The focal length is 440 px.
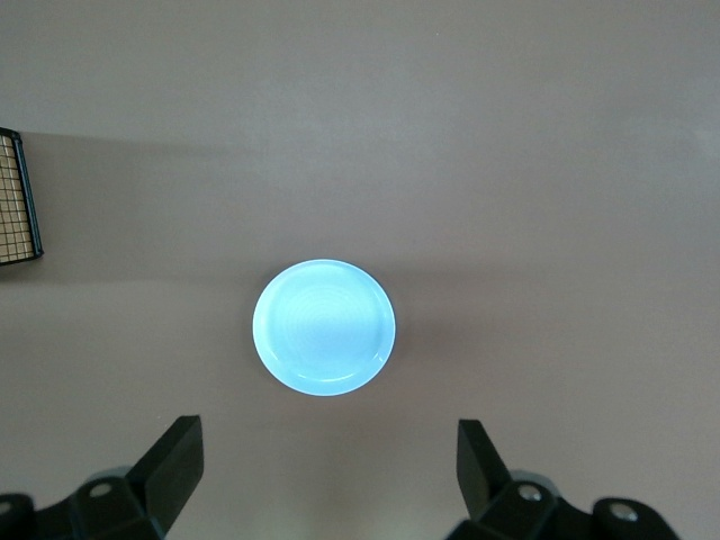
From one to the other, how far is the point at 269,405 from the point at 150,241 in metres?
0.27

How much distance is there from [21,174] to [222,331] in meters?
0.31

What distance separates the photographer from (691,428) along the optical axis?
619 millimetres

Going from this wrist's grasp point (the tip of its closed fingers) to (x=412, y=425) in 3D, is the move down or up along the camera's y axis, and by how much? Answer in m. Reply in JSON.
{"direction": "down", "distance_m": 0.157}

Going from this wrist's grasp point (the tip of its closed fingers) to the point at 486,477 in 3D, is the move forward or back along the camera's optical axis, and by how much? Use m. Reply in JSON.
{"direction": "back", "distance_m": 0.049}

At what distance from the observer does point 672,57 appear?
53.6cm

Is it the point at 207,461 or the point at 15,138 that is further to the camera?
the point at 207,461

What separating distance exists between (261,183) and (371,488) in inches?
17.87

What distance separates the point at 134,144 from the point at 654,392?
2.542ft

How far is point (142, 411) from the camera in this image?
599 millimetres

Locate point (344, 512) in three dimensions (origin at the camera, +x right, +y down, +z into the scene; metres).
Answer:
(-0.026, 0.351, 0.630)

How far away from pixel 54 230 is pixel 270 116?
1.038ft

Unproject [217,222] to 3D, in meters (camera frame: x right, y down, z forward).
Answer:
(-0.187, -0.064, 0.560)

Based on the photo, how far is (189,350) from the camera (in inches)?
23.11

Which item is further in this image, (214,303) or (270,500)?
(270,500)

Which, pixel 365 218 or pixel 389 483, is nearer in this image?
pixel 365 218

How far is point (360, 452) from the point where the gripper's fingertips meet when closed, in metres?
0.49

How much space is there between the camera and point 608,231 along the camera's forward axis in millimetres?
571

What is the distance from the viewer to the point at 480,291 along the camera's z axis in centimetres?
58.2

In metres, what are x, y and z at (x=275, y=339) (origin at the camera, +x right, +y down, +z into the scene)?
(-0.118, 0.090, 0.584)

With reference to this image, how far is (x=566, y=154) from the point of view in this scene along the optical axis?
55.4 centimetres

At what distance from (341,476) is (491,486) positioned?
0.56 m

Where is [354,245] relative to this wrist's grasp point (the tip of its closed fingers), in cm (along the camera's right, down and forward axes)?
(0.0, -9.4, 40.5)

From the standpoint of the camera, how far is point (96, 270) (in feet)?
1.86

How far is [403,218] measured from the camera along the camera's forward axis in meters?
0.56
